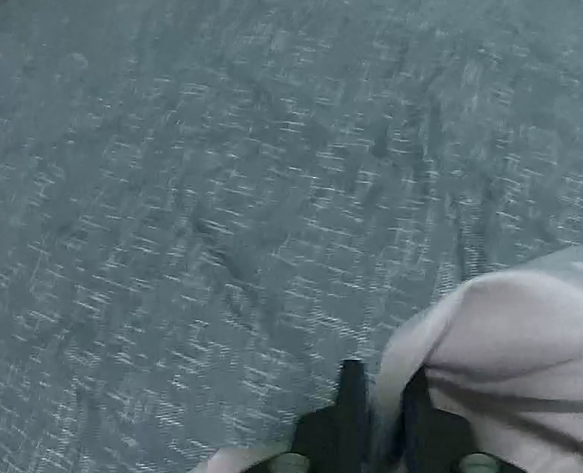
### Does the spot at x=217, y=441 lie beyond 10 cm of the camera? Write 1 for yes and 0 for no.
1

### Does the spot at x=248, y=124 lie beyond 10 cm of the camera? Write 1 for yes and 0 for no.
1

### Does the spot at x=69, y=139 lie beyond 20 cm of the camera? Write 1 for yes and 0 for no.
1

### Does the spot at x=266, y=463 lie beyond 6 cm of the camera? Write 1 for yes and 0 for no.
1

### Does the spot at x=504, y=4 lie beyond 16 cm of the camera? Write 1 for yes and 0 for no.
1

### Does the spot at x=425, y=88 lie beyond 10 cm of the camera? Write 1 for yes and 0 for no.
1

